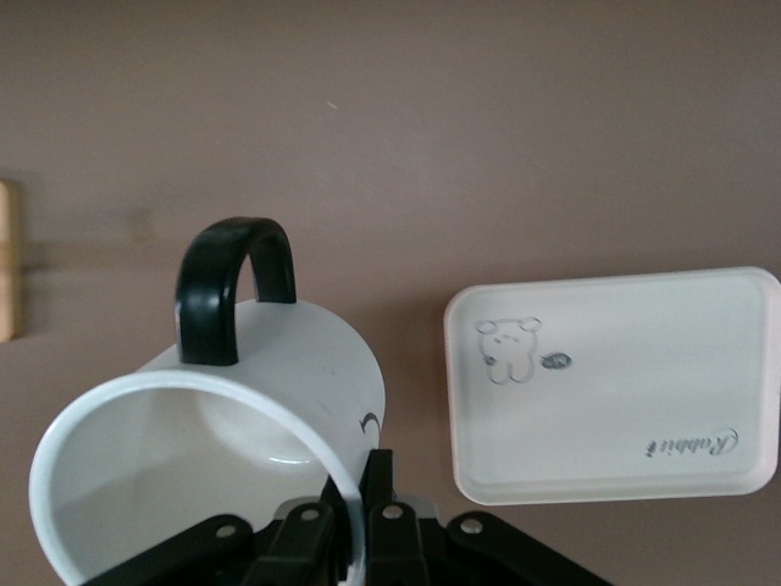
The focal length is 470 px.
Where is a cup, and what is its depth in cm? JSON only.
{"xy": [190, 438], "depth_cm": 18.1}
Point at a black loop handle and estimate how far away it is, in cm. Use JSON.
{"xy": [217, 250], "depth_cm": 12.4}
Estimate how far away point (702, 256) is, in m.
0.429
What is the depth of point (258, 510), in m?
0.193
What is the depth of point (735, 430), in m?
0.452
